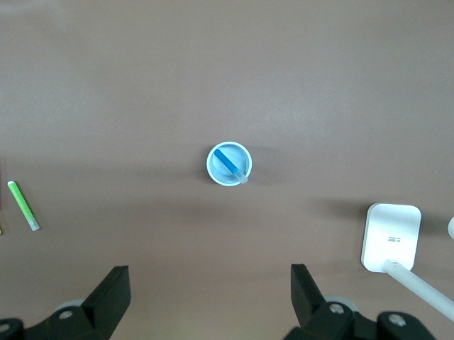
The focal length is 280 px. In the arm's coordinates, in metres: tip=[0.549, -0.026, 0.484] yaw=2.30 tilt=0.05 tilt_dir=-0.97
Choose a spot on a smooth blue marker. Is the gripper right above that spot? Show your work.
Smooth blue marker: at (238, 173)
Spot straight below the gripper: (231, 177)
Error right in the image ≈ 0.014 m
Error up in the image ≈ 0.009 m
Image right, in the arm's axes = (cos(yaw), sin(yaw)) = (cos(2.30), sin(2.30)) = (-0.666, 0.746)
Image up, in the arm's axes = (-sin(yaw), cos(yaw)) = (-0.746, -0.666)
Move = error right * image right + error up * image up = 0.014 * (-0.666, 0.746) + 0.009 * (-0.746, -0.666) = (-0.016, 0.004) m
New position = tip + move = (0.549, -0.026) + (-0.016, 0.004) = (0.533, -0.022) m
Distance to move = sqrt((-0.016)^2 + 0.004^2) = 0.016 m
Lined up (within 0.02 m)? 0.016 < 0.02, so yes
